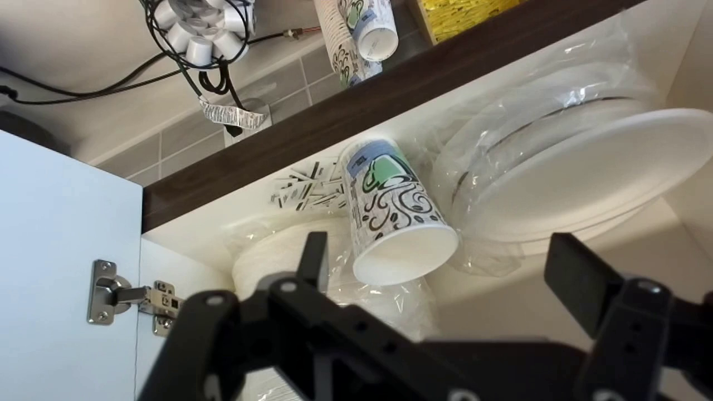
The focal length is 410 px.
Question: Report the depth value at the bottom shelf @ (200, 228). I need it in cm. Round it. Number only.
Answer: 43

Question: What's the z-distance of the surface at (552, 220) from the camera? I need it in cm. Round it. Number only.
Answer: 47

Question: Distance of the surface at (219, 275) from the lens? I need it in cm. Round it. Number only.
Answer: 50

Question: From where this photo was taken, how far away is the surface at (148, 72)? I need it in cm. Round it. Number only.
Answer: 97

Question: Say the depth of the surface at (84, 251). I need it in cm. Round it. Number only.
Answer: 34

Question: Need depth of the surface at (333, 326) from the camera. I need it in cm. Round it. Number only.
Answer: 9

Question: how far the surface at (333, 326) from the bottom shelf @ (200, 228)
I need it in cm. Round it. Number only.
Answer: 37

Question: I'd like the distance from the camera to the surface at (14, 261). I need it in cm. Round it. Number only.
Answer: 29

